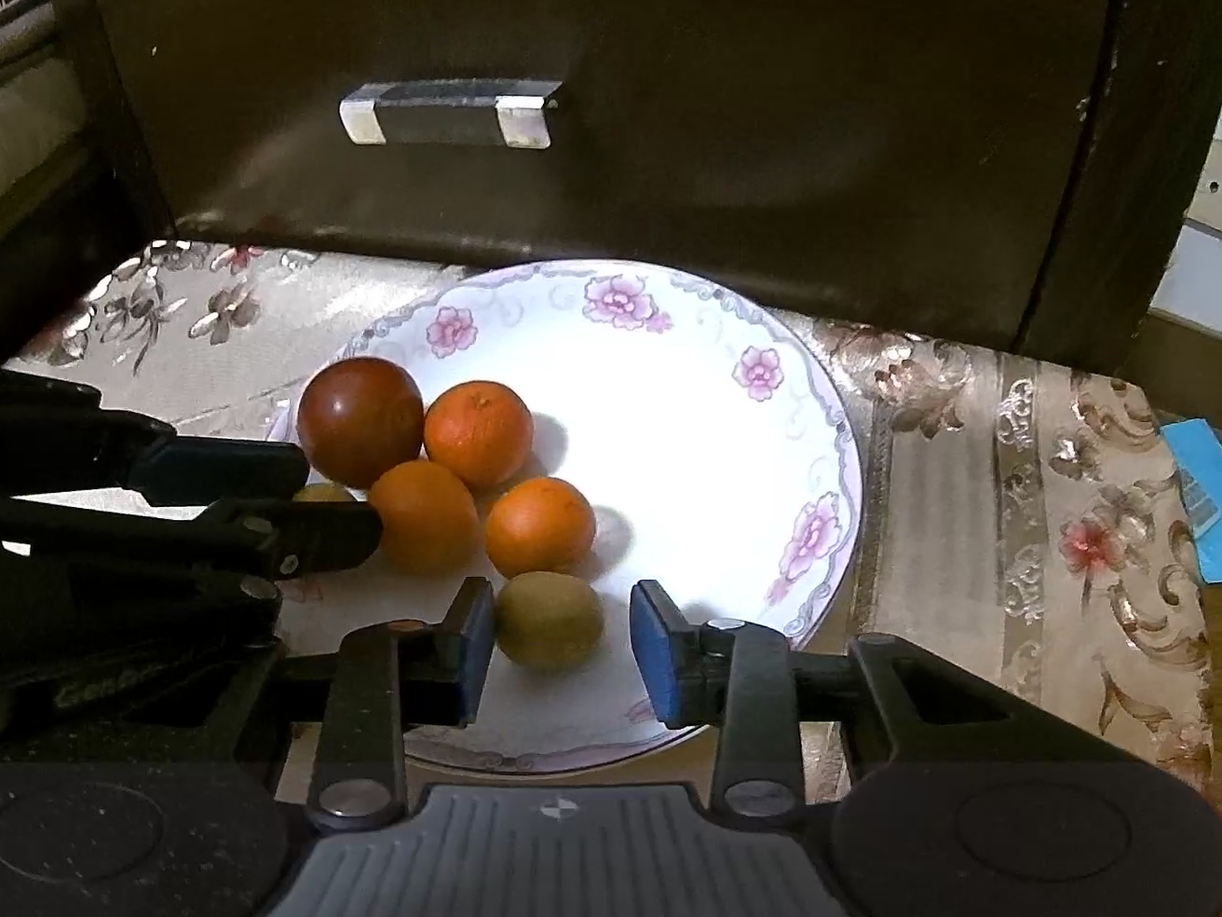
Reading the photo row by row from the bottom, which of the tan round fruit located at (551, 626) or the orange located at (479, 424) would you reach first?
Answer:
the tan round fruit
Cropping away the lower part of the picture bit by bit, which of the tan round fruit located at (551, 626) or the orange located at (479, 424) is the last to remain?
Answer:
the orange
